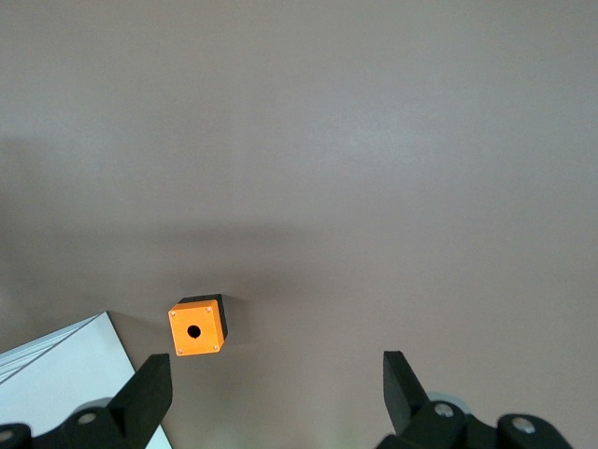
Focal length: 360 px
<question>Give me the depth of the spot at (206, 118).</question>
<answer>about 0.585m</answer>
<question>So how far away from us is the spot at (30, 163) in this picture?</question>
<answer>about 0.605m</answer>
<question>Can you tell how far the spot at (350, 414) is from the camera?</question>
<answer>about 0.659m</answer>
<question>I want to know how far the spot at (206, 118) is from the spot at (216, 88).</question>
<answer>about 0.050m</answer>
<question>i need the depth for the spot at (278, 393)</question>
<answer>about 0.656m</answer>
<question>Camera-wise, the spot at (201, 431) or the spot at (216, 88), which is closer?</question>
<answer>the spot at (216, 88)</answer>
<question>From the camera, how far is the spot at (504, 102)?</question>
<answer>about 0.565m</answer>
